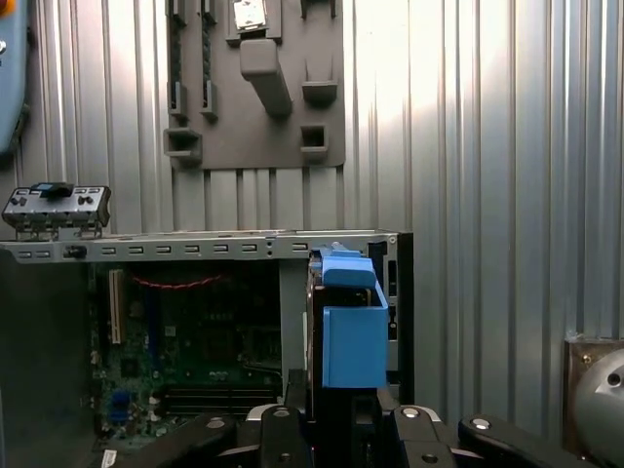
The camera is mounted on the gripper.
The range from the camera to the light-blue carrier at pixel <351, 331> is 11.7 centimetres.
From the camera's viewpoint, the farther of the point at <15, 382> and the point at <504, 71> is the point at <504, 71>.
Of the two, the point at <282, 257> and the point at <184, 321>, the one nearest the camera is the point at <282, 257>.
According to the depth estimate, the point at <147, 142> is 46.6 centimetres from the camera.
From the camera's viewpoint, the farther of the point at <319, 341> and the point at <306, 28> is the point at <306, 28>.
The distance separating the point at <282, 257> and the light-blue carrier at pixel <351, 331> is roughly 17.4 centimetres.
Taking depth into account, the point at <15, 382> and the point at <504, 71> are 60.5 centimetres apart.
